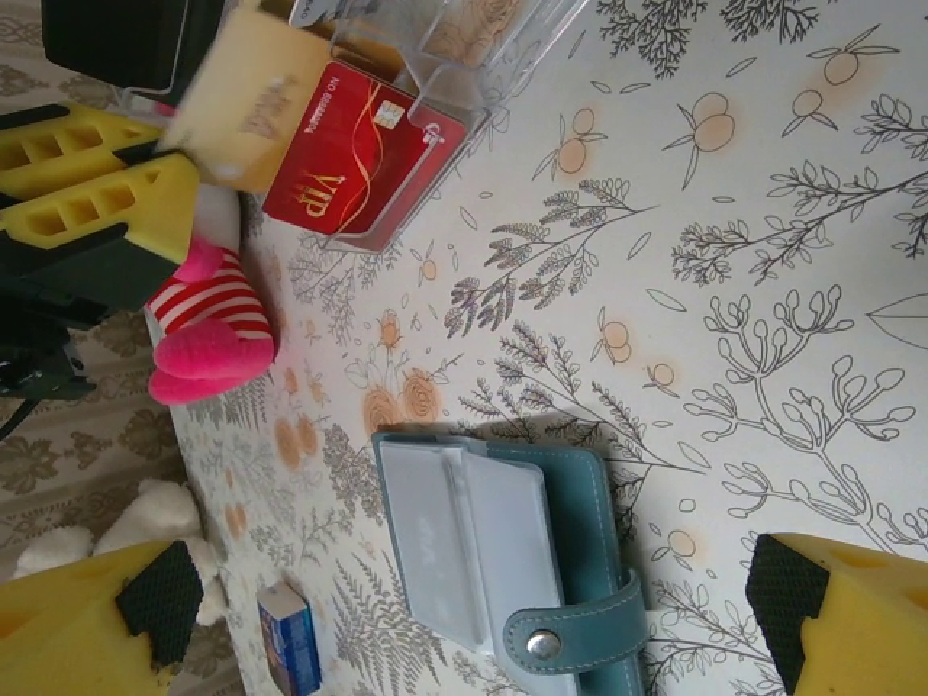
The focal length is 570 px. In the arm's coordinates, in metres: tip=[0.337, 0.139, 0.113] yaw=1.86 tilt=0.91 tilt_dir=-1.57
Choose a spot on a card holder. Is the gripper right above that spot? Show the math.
Card holder: pixel (572, 641)
Going straight down, the gripper lands at: (752, 424)
Error right in the picture: about -0.032 m
Error up in the picture: about -0.070 m
Picture right, in the arm's axes = (cos(yaw), sin(yaw)) = (cos(1.86), sin(1.86)) = (-0.285, 0.958)
Picture up, in the arm's axes = (-sin(yaw), cos(yaw)) = (-0.958, -0.285)
Move = error right * picture right + error up * picture up = -0.032 * (-0.285, 0.958) + (-0.070) * (-0.958, -0.285) = (0.076, -0.011) m
Target = tip + move = (0.337, 0.139) + (0.076, -0.011) = (0.413, 0.128) m
Distance to move = sqrt(0.076^2 + (-0.011)^2) = 0.077 m
Lined up (within 0.02 m)? 0.077 >= 0.02, so no
